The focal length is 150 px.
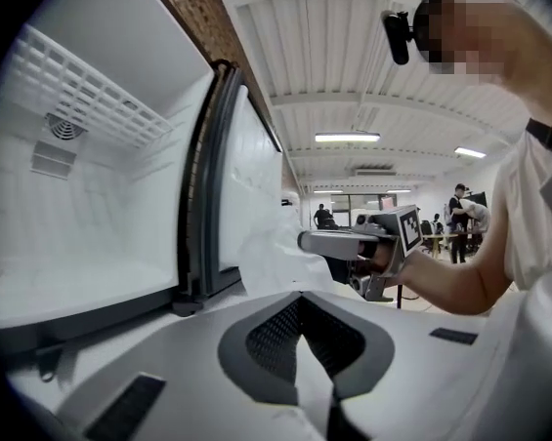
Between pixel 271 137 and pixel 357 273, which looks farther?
pixel 271 137

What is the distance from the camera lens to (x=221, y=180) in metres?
0.22

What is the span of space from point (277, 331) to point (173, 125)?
37.1 cm

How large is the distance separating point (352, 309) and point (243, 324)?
59 mm

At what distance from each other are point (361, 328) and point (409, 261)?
0.709 feet

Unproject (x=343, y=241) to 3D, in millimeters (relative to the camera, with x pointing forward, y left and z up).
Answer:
(171, -84, -27)

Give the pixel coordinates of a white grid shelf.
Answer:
(92, 91)

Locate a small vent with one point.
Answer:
(64,128)

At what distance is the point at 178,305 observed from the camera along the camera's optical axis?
16.5 cm

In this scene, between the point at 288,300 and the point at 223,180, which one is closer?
the point at 288,300

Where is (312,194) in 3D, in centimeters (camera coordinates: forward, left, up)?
(405.4, -102.6, 74.5)

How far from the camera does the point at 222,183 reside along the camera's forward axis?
8.85 inches

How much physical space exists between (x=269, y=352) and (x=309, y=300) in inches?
1.63

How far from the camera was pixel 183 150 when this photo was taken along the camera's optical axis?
225 millimetres

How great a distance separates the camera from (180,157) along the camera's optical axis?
0.23 meters

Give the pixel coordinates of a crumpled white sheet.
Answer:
[266, 261]

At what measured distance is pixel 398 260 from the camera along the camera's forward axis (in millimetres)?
164

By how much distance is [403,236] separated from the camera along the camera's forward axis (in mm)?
161

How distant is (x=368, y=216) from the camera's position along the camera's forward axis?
217mm

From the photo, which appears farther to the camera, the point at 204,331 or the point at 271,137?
the point at 271,137
